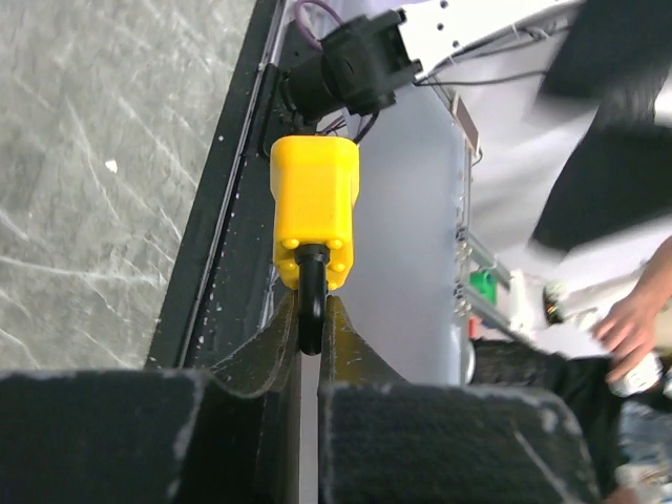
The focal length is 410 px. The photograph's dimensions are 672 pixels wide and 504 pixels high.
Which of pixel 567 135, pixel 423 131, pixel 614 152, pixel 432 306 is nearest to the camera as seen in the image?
pixel 614 152

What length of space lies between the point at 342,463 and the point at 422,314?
2.170 ft

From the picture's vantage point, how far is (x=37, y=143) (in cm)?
27.9

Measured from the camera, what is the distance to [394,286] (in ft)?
2.00

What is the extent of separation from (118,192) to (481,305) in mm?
703

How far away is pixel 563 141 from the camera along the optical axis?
3.480ft

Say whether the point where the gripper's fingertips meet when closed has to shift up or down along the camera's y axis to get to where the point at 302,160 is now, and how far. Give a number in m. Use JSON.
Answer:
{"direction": "up", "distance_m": 0.046}

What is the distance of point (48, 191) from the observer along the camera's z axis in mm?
280

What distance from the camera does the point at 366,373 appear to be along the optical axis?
0.259ft

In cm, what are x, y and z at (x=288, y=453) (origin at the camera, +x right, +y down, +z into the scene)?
(-0.8, 3.5, 7.1)

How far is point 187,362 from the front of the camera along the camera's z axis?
0.35 metres

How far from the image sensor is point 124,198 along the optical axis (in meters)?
0.32

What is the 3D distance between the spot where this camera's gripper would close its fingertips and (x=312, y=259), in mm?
35

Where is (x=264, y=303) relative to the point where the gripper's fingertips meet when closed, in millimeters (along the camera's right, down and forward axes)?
(-65, 32, 263)

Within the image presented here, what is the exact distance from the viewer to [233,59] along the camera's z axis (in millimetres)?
426

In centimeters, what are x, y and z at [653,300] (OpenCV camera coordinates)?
(55.5, 8.0, 70.7)

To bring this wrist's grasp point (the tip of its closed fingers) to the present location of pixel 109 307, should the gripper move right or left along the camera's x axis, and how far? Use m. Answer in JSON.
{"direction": "left", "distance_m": 0.161}

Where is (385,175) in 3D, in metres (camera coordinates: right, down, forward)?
(0.078, -0.121, 0.630)

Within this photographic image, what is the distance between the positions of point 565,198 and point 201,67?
1.159 feet

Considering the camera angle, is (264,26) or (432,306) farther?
(432,306)

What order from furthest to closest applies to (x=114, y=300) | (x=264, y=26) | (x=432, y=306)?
(x=432, y=306) > (x=264, y=26) > (x=114, y=300)

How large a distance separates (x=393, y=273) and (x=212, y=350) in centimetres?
32.1

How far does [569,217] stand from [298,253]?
116 mm

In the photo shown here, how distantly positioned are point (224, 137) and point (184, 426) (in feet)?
1.34

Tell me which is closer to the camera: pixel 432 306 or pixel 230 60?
pixel 230 60

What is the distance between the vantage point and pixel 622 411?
0.85 m

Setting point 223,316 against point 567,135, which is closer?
point 223,316
